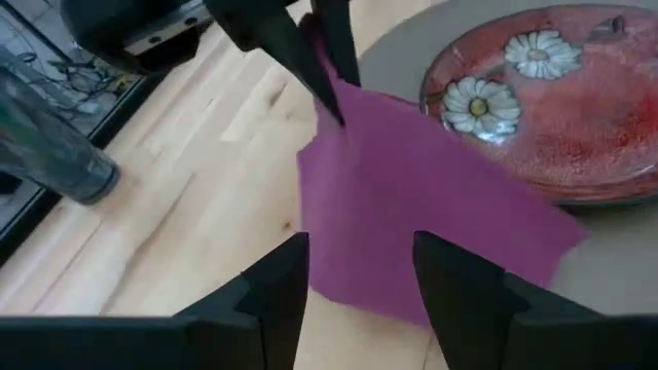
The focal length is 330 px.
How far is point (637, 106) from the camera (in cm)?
24.2
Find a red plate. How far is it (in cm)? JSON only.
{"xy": [579, 148], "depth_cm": 24.1}
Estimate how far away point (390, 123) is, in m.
0.154
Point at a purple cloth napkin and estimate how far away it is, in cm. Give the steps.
Location: (394, 180)
Endpoints: (318, 292), (443, 129)
Span in the image = sqrt((443 - 318)^2 + (292 - 129)^2) = 205 px
Real span: about 11.1 cm
Depth = focal length * real span / span in the image = 330 * 11.1 / 205 = 17.9 cm
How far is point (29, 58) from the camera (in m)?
2.203
